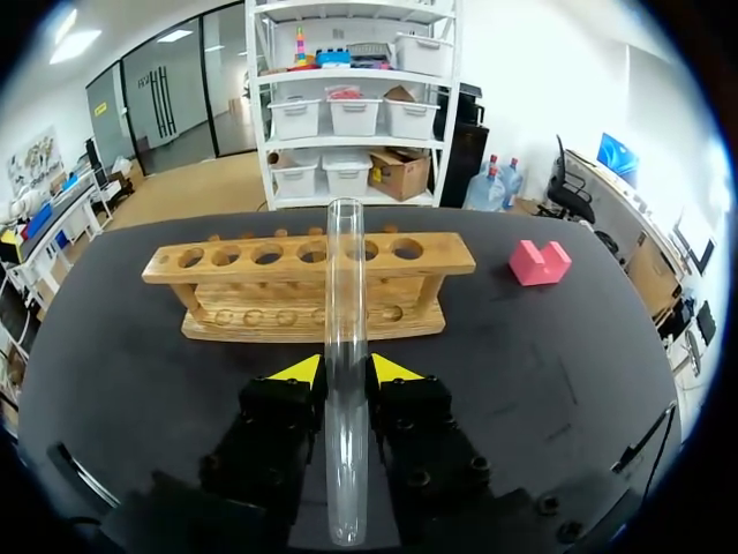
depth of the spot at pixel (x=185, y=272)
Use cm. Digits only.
13.6
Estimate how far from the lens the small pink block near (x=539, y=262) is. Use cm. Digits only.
22.0
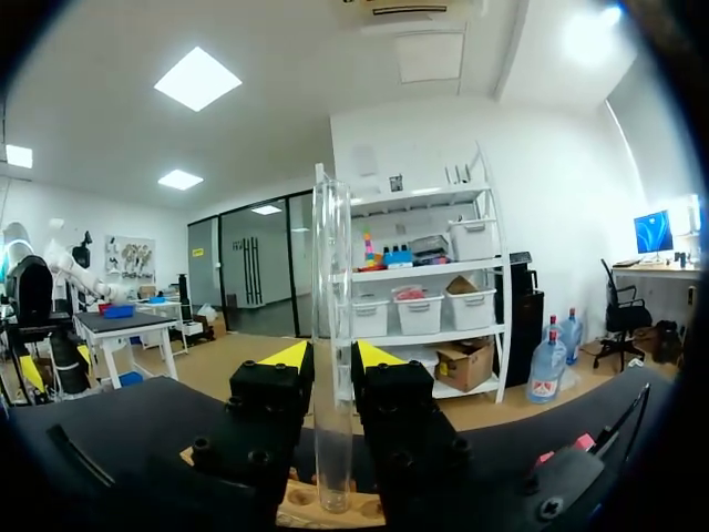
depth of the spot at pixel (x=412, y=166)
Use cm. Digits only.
180.2
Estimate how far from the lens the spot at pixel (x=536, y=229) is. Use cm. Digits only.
148.0
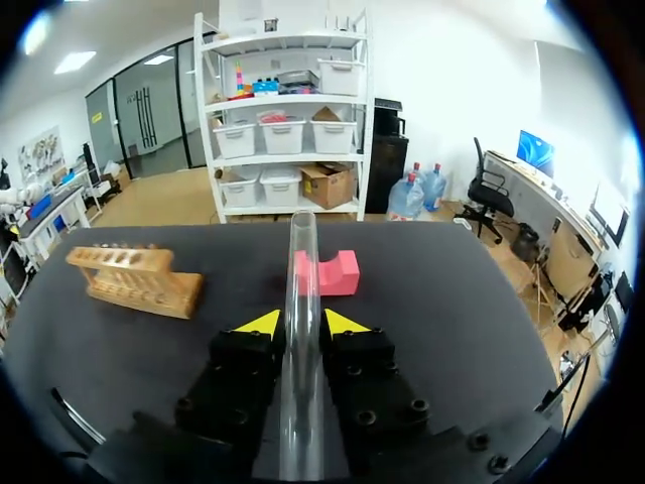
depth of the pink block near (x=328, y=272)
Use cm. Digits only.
25.5
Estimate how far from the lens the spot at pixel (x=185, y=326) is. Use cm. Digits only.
21.2
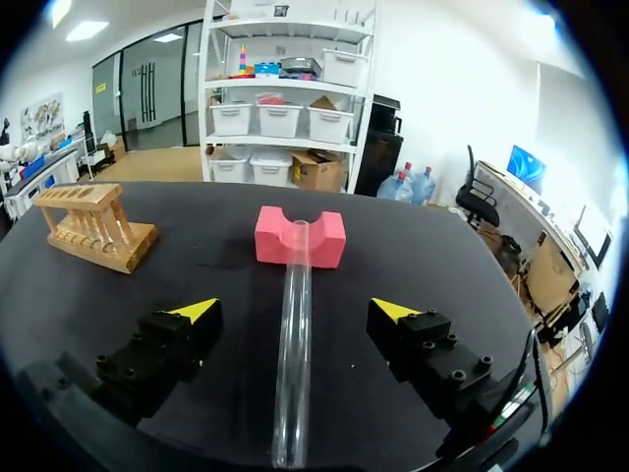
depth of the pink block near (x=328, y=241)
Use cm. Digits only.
18.2
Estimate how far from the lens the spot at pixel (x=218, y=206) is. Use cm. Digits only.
27.0
